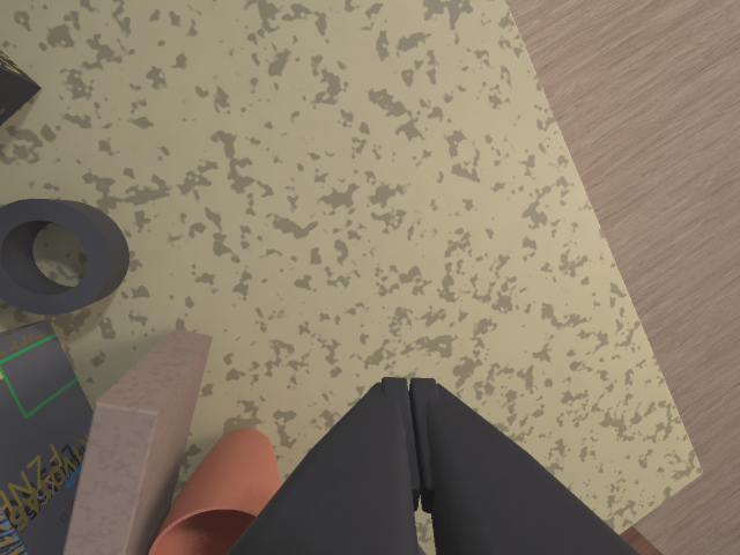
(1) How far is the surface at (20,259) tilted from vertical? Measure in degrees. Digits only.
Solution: 0
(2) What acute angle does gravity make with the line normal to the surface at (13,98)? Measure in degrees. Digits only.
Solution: 90
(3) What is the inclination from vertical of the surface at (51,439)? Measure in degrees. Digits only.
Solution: 0
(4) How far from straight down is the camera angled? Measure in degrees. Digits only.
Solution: 14
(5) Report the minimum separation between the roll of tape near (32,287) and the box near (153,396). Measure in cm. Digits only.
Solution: 3.3
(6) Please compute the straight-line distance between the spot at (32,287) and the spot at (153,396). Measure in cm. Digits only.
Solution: 8.9
